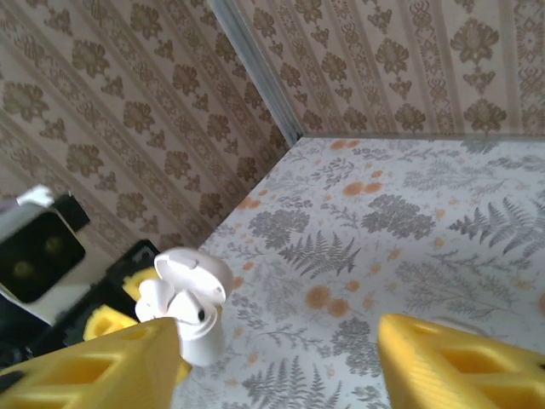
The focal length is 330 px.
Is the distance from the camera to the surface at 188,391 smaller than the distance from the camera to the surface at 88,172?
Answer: yep
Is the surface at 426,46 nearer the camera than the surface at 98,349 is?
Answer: nope
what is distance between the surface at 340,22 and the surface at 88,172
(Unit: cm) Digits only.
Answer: 58.0
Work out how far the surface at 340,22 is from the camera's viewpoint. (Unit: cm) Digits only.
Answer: 63.7
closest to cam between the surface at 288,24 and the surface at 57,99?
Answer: surface at 57,99
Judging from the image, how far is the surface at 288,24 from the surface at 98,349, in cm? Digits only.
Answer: 77.9
